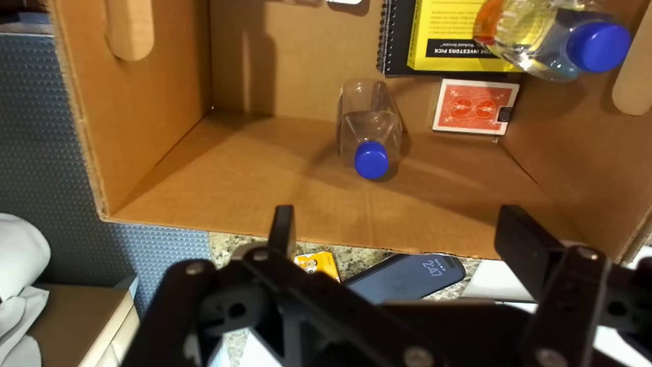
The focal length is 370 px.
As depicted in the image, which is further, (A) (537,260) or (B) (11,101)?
(B) (11,101)

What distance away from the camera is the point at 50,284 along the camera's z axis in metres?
1.79

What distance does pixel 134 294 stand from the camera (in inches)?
74.98

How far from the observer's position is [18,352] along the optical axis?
142.8 cm

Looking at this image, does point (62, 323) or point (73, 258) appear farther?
point (73, 258)

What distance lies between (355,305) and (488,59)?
395 millimetres

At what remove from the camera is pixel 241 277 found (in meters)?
0.11

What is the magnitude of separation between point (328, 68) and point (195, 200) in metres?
0.24

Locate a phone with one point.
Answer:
(407, 279)

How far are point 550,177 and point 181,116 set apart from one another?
0.37m

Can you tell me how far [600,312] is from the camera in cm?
8.7

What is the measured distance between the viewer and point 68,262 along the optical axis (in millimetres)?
1811

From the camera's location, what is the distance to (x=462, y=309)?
0.10 metres

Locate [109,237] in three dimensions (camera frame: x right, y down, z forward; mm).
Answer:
(-1019, 246, 1736)

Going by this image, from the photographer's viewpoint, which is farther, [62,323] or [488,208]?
[62,323]

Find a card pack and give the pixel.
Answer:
(471, 107)

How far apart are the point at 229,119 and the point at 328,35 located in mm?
154

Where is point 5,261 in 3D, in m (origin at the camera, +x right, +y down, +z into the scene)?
(-1.316, 0.316, 1.525)

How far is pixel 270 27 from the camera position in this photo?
430mm
